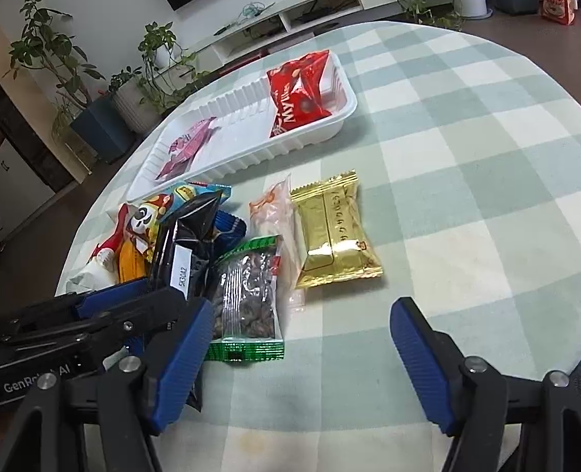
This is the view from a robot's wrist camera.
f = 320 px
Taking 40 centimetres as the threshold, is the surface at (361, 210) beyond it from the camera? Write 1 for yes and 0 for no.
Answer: 0
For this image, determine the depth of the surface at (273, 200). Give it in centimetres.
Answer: 24.5 centimetres or so.
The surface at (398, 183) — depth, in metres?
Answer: Somewhere near 0.215 metres.
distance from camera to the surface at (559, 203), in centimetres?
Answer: The depth is 14.5 centimetres.
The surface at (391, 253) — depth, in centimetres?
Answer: It's about 18.3 centimetres away.
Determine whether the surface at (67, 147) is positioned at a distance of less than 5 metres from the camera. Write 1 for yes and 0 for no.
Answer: 1
